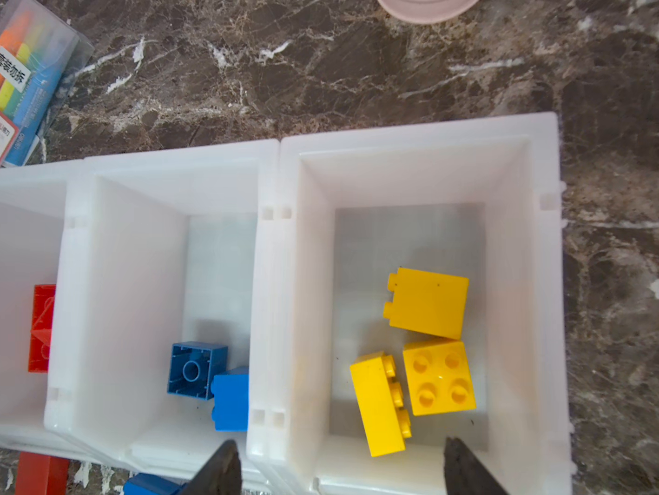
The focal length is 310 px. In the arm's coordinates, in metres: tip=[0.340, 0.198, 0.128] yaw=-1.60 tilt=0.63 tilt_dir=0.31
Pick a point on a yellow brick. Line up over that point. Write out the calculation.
Yellow brick: at (378, 391)
Spot straight below the gripper: (372, 393)
Gap right in the picture ≈ 0.003 m
Gap up in the picture ≈ 0.001 m
Picture right, in the arm's axes = (cos(yaw), sin(yaw)) = (cos(-1.60), sin(-1.60)) = (-0.029, -1.000)
Picture up, in the arm's axes = (-sin(yaw), cos(yaw)) = (1.000, -0.029)
Move = gap right × picture right + gap up × picture up = 0.003 × (-0.029, -1.000) + 0.001 × (1.000, -0.029) = (0.001, -0.003) m
Target = tip + move = (0.340, 0.198) + (0.001, -0.003) = (0.341, 0.195) m
Distance to move = √(0.001² + (-0.003)²) = 0.003 m
Lined up to begin with (within 0.02 m)? 0.003 < 0.02, so yes
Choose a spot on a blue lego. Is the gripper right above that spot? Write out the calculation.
Blue lego: at (198, 358)
Spot straight below the gripper: (372, 393)
Gap right in the picture ≈ -0.124 m
Gap up in the picture ≈ 0.013 m
Picture right, in the arm's axes = (cos(yaw), sin(yaw)) = (cos(-1.60), sin(-1.60)) = (-0.029, -1.000)
Picture up, in the arm's axes = (-sin(yaw), cos(yaw)) = (1.000, -0.029)
Move = gap right × picture right + gap up × picture up = -0.124 × (-0.029, -1.000) + 0.013 × (1.000, -0.029) = (0.017, 0.124) m
Target = tip + move = (0.340, 0.198) + (0.017, 0.124) = (0.357, 0.322) m
Distance to move = √(0.017² + 0.124²) = 0.125 m
Lined up (within 0.02 m)? 0.125 ≥ 0.02, so no
